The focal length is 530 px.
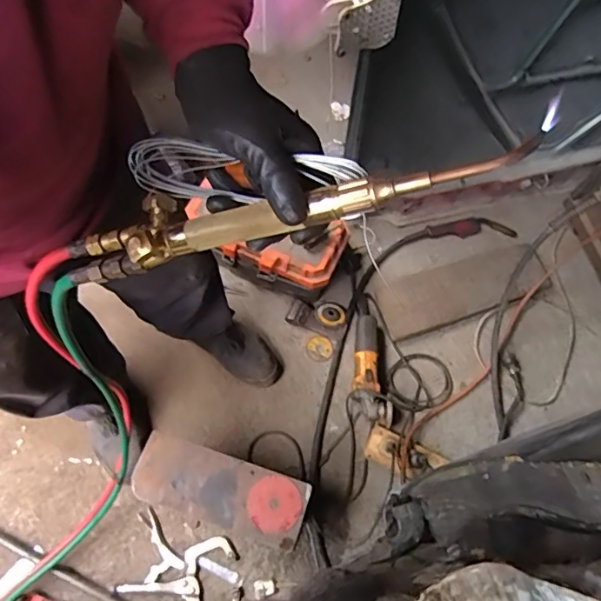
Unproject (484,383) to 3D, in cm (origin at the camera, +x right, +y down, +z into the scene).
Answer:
(48.5, 22.1, 139.0)

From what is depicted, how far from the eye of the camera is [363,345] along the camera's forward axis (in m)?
1.35

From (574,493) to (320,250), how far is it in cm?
93.2

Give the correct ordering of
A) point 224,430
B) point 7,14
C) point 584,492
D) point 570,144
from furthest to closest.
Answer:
point 570,144
point 224,430
point 584,492
point 7,14

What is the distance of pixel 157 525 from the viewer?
1199 mm

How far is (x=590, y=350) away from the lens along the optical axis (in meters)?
1.46

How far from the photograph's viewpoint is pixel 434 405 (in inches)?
53.60

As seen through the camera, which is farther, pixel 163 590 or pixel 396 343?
pixel 396 343

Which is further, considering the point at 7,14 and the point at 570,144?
the point at 570,144

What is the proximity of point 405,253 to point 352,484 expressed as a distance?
0.66 m

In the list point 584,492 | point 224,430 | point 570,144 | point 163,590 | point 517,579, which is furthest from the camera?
point 570,144

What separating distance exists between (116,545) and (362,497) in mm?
572

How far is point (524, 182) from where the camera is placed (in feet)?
5.16

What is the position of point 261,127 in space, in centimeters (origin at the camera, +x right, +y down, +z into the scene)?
(-2.8, -12.6, 38.5)

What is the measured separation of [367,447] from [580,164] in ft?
3.37

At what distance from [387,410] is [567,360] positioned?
566 millimetres

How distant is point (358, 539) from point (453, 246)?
840 mm

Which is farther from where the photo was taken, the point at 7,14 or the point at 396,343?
the point at 396,343

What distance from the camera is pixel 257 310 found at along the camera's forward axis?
1.43m

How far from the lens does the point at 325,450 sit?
1.30 m

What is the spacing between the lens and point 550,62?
124.5cm

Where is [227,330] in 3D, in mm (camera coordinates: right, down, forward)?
(-178, 74, 1289)

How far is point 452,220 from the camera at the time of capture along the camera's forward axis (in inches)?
62.23
